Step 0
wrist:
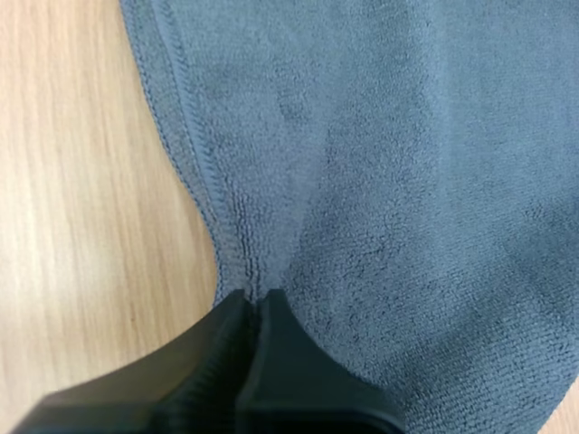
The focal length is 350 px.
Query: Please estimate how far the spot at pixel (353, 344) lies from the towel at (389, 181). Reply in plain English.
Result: About 74 mm, straight-line.
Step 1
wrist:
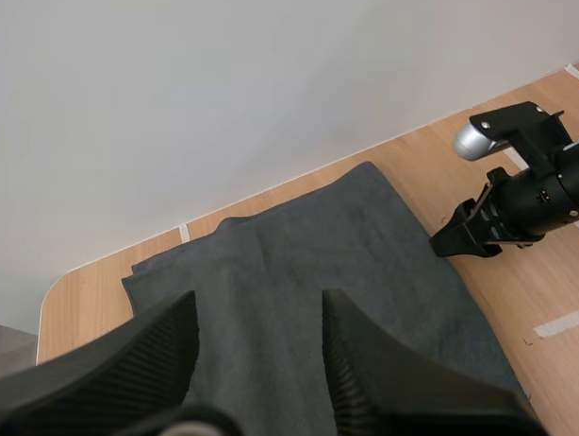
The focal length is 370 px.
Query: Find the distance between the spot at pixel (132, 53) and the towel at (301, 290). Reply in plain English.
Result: Somewhere around 309 mm.
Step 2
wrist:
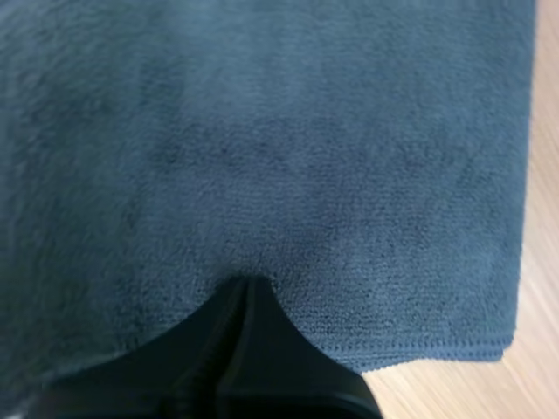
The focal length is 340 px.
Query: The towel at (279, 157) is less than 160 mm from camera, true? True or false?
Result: True.
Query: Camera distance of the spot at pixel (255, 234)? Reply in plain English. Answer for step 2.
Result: Around 122 mm.
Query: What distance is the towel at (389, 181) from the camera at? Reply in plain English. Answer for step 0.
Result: I'd estimate 161 mm.
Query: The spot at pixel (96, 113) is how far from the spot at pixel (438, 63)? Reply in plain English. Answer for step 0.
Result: My estimate is 160 mm.
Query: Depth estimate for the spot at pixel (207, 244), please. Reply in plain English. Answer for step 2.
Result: The depth is 118 mm.
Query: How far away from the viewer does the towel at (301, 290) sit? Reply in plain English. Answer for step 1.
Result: Depth: 449 mm.
